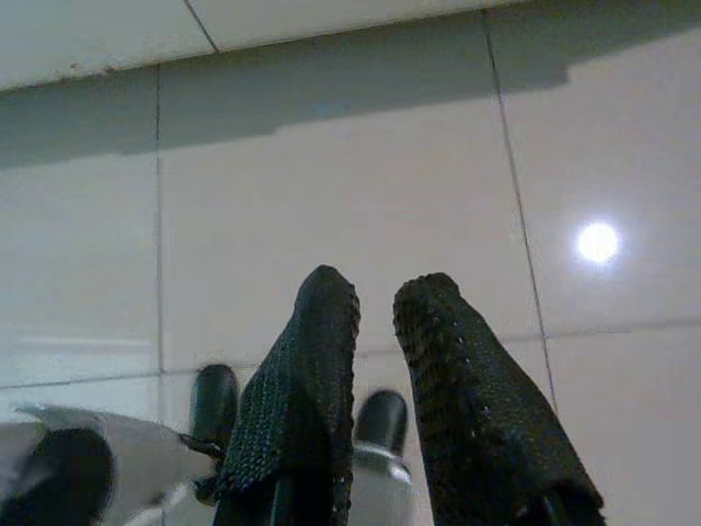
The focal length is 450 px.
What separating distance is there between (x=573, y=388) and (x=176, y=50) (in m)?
0.793

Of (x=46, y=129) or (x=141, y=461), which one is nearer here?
(x=141, y=461)

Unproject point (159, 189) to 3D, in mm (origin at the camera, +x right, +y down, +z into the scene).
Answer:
(-323, -118, 743)

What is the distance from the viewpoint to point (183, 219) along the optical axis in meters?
0.724

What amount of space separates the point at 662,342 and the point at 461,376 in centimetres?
67.4

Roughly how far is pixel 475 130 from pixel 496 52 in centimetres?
14.2

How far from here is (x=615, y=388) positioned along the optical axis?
23.30 inches

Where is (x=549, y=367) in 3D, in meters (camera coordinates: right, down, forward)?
(0.278, 0.152, 0.608)

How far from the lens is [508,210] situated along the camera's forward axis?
65.6cm

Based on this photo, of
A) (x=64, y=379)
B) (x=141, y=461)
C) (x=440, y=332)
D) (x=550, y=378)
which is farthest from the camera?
(x=64, y=379)

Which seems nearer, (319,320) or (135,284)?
(319,320)

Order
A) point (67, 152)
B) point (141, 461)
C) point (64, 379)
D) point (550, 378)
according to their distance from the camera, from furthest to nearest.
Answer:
point (67, 152) > point (64, 379) > point (550, 378) > point (141, 461)

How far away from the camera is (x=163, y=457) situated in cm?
40.2

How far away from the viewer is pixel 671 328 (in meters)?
0.595

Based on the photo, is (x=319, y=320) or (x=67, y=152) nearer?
(x=319, y=320)

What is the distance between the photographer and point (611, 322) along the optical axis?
60.8 centimetres

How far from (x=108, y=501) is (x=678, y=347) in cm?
68.0

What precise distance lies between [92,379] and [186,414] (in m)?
0.166

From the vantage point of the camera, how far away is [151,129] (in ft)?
2.528

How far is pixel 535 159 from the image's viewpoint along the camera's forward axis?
66.6cm

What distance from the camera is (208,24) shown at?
657mm

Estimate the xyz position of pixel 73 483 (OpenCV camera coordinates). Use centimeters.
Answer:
(-19.0, 15.5, 30.1)

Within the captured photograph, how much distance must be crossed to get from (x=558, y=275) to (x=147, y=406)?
64.2 cm
